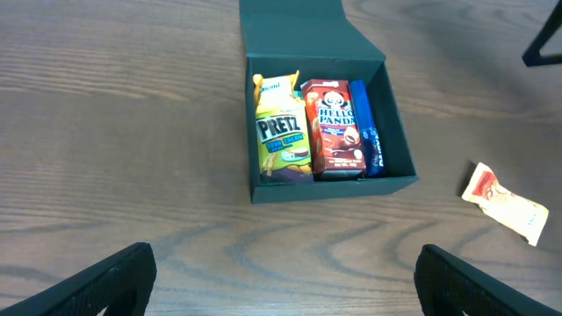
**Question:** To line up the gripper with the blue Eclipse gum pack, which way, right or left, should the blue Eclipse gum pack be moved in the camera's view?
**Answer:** left

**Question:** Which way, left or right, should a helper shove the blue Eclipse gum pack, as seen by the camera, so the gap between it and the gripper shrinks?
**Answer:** left

